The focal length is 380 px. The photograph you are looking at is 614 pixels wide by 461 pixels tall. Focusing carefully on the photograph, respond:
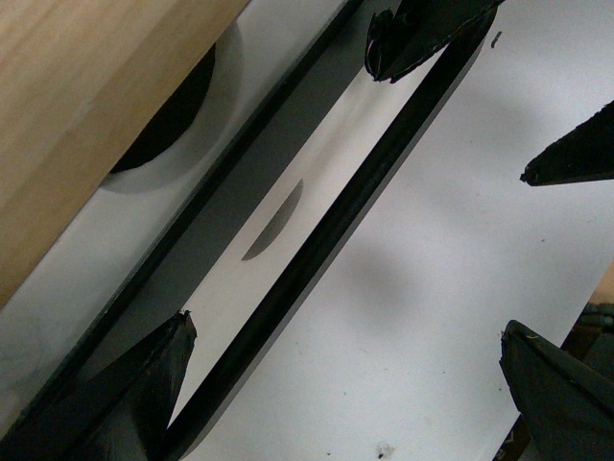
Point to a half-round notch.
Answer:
(163, 125)

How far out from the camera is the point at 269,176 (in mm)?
111

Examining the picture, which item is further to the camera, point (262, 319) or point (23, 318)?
point (262, 319)

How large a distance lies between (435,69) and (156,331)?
9.6 centimetres

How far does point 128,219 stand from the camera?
0.079m

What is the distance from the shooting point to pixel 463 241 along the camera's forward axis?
0.251m

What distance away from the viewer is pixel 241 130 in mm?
94

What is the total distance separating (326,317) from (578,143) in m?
0.176

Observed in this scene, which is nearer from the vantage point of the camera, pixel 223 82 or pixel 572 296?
pixel 223 82

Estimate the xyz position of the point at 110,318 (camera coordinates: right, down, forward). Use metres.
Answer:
(-0.047, 0.019, 0.090)

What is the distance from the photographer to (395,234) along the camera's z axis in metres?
0.261

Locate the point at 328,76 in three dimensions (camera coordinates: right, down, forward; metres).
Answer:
(0.006, -0.044, 0.106)

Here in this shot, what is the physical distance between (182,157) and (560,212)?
0.247 m

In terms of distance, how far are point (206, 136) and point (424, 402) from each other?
21.8 cm

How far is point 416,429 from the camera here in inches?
9.23

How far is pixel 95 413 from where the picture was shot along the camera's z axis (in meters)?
0.064

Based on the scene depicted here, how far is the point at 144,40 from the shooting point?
0.194 ft

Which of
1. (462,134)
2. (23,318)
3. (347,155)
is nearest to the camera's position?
(23,318)
